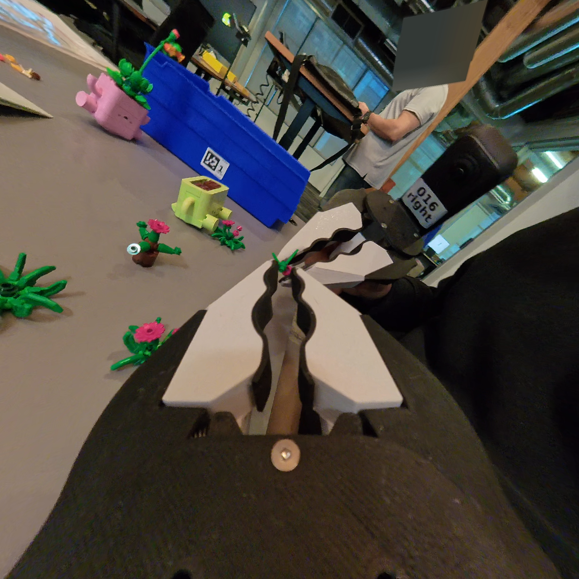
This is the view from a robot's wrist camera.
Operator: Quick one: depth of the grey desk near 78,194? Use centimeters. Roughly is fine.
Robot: ~21 centimeters
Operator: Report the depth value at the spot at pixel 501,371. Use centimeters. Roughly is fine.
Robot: ~18 centimeters
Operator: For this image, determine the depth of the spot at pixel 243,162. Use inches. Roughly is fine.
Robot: ~15 inches
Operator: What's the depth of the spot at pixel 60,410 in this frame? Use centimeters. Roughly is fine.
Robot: ~11 centimeters
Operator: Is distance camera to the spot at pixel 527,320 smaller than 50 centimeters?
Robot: Yes
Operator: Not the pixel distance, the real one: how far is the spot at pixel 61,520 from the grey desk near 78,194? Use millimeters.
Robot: ~244 millimeters
